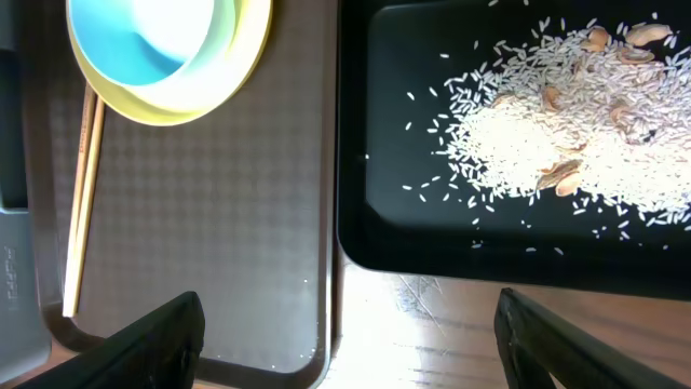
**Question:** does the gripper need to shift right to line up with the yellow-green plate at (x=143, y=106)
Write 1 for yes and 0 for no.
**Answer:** 0

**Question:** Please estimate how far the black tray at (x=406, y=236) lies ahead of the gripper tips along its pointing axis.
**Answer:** about 14.7 cm

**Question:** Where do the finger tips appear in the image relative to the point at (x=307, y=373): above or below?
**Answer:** above

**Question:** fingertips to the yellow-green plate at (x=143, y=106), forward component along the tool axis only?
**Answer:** about 22.3 cm

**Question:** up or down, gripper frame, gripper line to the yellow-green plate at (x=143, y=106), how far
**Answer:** 1.6 cm up

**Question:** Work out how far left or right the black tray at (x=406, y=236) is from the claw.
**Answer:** 4.6 cm right

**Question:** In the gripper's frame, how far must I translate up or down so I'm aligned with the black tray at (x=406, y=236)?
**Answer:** 6.3 cm down

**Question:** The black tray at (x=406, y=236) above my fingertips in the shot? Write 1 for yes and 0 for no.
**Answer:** 1

